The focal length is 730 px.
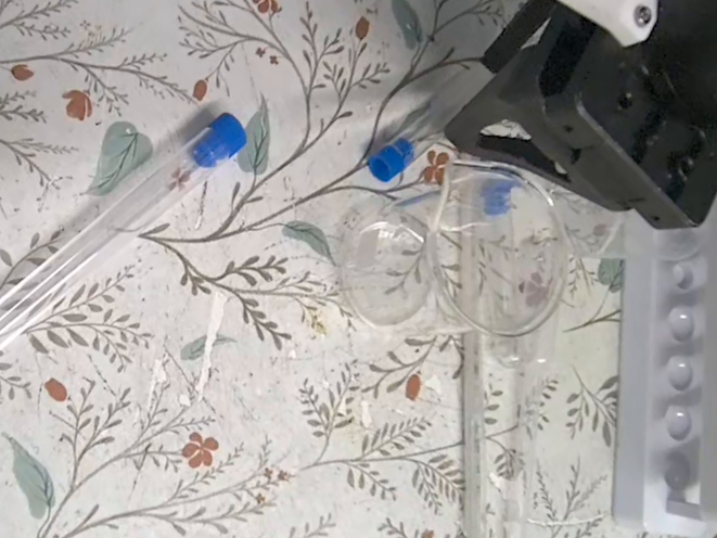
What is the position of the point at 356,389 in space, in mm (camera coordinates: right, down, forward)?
(-4, 49, 326)

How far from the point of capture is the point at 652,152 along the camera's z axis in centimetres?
27.1

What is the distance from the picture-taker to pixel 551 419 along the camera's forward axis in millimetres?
380

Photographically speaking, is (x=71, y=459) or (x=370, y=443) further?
(x=370, y=443)

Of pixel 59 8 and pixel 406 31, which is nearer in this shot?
pixel 59 8

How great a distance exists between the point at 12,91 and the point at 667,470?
331 millimetres

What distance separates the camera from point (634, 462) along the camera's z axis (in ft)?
1.285

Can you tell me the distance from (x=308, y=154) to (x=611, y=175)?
0.114m

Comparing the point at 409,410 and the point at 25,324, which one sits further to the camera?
the point at 409,410

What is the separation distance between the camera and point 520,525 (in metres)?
0.365

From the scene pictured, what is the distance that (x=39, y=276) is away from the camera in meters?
0.257

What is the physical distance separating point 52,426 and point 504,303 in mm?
215

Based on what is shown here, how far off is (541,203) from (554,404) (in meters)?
0.089

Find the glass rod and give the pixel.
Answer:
(470, 486)

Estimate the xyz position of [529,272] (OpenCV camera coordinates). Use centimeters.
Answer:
(7.4, 0.2, 38.1)

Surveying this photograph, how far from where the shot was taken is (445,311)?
0.354m

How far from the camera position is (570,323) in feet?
1.284

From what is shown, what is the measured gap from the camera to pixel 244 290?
0.303m
